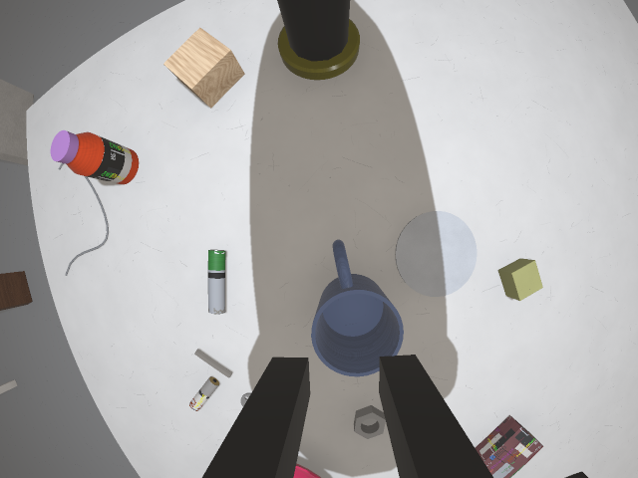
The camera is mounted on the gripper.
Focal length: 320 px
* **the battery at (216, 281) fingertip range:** 23.4cm
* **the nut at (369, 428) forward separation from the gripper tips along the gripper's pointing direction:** 21.0cm
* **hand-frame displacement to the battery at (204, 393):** left: 15.4cm, down: 12.4cm and forward: 20.1cm
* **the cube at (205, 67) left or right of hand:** left
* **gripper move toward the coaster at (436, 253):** right: 9.5cm, up: 3.4cm and forward: 21.1cm
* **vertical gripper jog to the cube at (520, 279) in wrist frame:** up: 0.8cm
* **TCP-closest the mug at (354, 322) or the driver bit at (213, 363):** the mug
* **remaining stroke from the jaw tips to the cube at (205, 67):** 15.7cm
